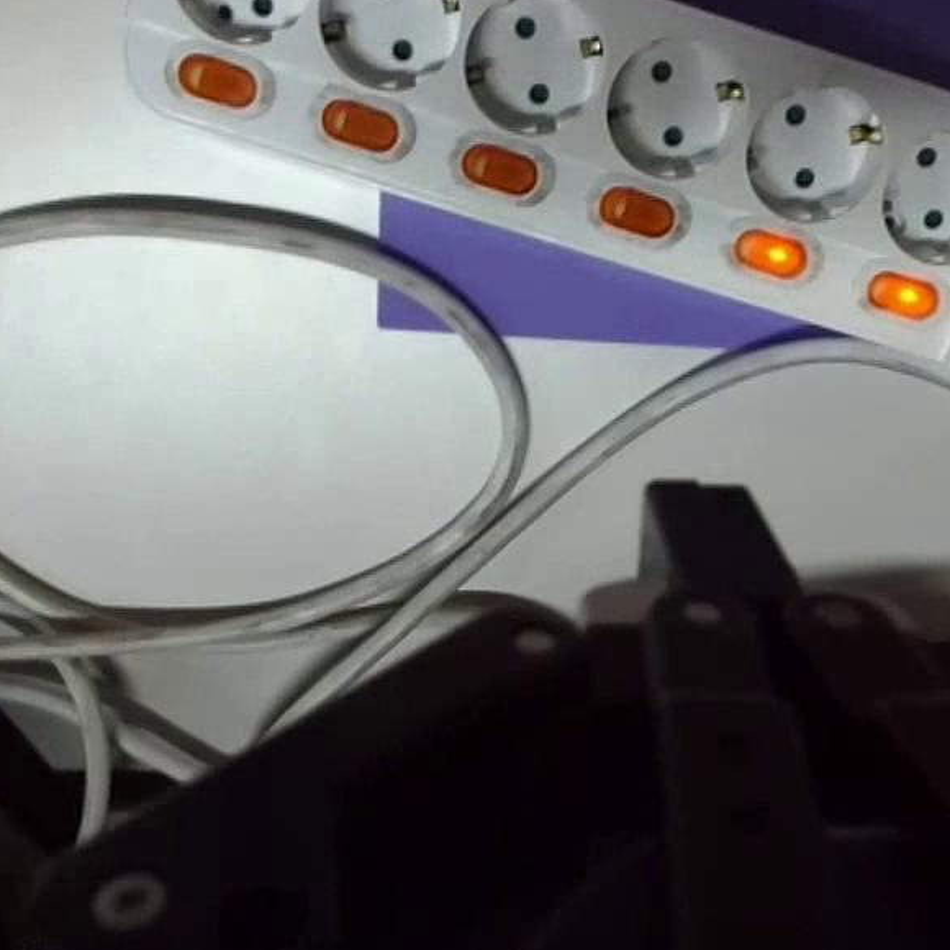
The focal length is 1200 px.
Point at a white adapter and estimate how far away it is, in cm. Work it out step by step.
Location: (551, 102)
Edge pixels: (610, 261), (693, 9)
Span in the image = sqrt((693 - 610)^2 + (261 - 9)^2) = 265 px
Actual span ≈ 7.3 cm
Distance = focal length * actual span / span in the image = 1200 * 7.3 / 265 = 33.1 cm
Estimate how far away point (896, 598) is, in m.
0.44
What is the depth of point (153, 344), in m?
0.40
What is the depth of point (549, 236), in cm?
35.5
